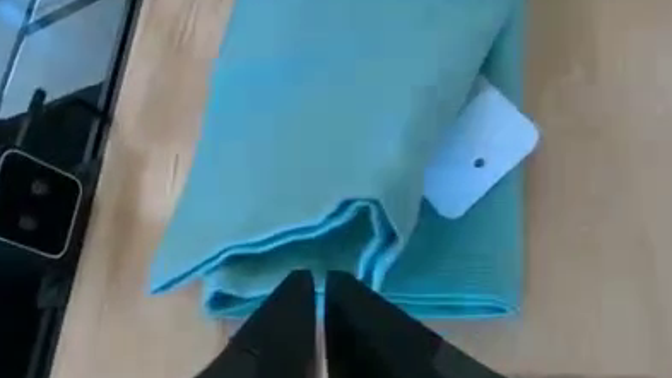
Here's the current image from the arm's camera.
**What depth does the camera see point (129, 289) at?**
Approx. 9.5 inches

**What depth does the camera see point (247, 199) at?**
Approx. 6.4 inches

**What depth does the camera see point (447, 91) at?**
Approx. 6.2 inches

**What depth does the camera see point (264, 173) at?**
Approx. 6.5 inches

